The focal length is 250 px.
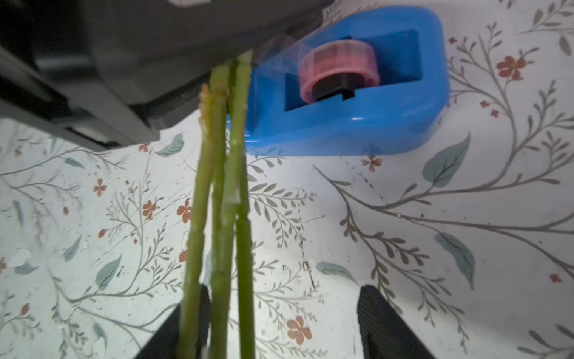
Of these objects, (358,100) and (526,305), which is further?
(526,305)

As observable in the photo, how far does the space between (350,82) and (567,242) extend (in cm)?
12.6

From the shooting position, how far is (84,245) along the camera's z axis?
0.216 metres

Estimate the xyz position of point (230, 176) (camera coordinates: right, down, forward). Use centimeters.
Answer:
(-1.7, -0.1, 7.6)

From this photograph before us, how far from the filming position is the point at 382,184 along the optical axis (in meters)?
0.151

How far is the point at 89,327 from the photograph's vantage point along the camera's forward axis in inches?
8.09

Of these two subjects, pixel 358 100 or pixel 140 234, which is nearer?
pixel 358 100

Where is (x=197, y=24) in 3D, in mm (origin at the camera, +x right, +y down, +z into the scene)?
(-22, -36, 60)

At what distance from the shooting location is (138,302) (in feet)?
0.636

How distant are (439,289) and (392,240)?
0.031 metres

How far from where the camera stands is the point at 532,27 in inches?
5.27

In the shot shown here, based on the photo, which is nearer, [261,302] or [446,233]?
[446,233]

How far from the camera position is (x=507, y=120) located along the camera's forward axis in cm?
13.4

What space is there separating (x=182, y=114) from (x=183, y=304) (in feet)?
0.203

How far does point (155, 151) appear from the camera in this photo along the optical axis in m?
0.203

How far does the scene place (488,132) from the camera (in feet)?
0.448

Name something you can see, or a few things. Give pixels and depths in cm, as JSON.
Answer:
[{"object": "tape", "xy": [341, 67], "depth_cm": 10.3}]

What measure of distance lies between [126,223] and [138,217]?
1.3 cm
